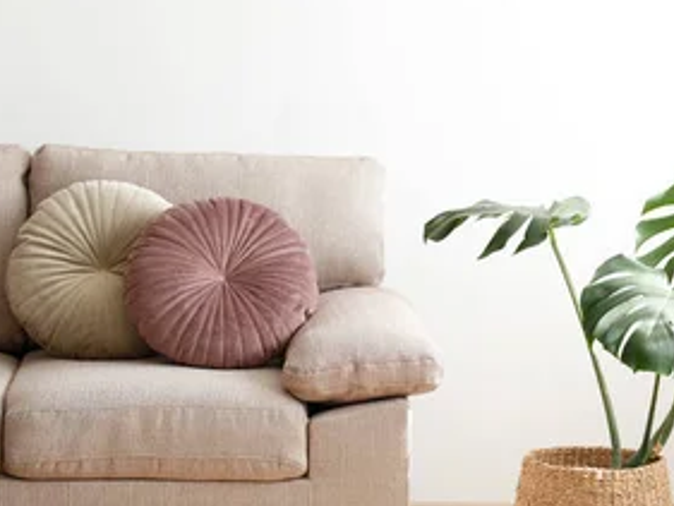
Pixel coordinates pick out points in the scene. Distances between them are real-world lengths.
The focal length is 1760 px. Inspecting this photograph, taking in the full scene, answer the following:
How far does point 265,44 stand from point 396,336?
115cm

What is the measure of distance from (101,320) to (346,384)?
60 cm

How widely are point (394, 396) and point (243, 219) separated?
0.56 m

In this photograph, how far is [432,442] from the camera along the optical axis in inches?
172

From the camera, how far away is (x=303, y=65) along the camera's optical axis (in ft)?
14.1

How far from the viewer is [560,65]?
4.33 meters

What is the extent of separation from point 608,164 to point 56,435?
168cm

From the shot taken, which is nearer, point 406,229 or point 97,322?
point 97,322

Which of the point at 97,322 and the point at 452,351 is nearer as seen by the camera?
the point at 97,322

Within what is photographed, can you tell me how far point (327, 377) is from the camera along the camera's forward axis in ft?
11.0

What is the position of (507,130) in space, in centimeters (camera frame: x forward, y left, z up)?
(433, -41, 30)

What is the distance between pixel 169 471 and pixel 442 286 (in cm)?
121

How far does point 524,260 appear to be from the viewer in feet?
14.3

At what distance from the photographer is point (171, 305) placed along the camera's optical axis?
11.7ft

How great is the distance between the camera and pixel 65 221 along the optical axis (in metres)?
3.77

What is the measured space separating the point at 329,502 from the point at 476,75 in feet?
4.43

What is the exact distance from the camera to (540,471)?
12.1ft

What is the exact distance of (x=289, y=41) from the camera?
4.29 metres

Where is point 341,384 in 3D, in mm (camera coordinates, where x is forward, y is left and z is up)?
(3359, -9, -250)

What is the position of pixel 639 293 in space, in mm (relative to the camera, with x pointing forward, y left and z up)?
(3414, -575, -77)
